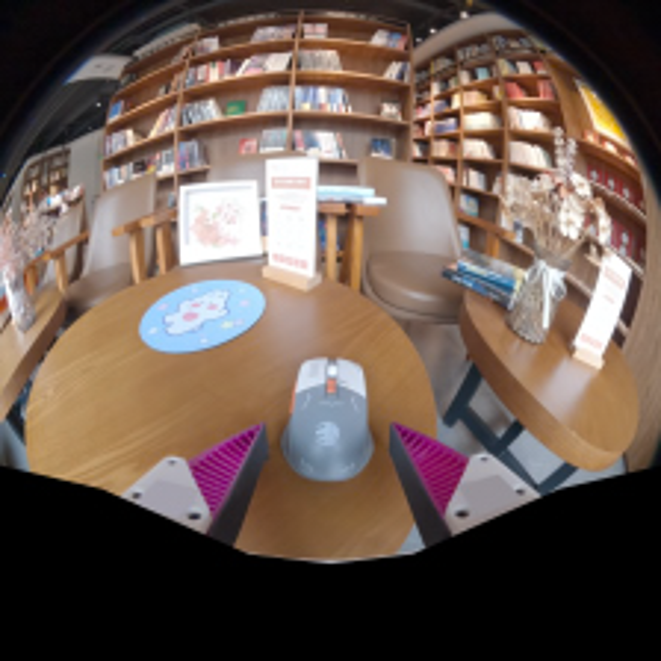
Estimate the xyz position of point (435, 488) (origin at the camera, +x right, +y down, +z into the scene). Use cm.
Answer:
(4.0, 6.2, 8.0)

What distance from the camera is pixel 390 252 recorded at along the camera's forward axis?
3.174 feet

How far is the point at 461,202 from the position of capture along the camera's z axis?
241.9 centimetres

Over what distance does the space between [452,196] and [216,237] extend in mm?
3154

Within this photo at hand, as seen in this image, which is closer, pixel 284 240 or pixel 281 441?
pixel 281 441

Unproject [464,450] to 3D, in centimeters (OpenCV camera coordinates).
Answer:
(44.0, 39.6, 69.8)

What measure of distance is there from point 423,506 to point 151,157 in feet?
8.124

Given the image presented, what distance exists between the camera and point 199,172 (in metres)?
1.591

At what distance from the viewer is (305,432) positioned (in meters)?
0.171

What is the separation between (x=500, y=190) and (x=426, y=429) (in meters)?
2.532

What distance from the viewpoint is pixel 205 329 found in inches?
12.41

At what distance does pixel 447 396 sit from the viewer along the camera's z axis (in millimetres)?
1007

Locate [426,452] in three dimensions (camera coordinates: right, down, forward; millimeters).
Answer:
(46, 60, 109)

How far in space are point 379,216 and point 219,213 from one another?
611 mm

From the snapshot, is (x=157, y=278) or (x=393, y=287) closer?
(x=157, y=278)

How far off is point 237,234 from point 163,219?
274 millimetres

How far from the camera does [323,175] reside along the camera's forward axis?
177.0 centimetres

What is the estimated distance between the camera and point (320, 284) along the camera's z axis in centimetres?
44.3

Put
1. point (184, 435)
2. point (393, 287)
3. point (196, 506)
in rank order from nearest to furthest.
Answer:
point (196, 506), point (184, 435), point (393, 287)

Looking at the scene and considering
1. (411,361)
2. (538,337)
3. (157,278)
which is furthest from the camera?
(157,278)

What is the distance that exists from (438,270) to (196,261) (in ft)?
2.716

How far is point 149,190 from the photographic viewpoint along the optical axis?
0.799 meters
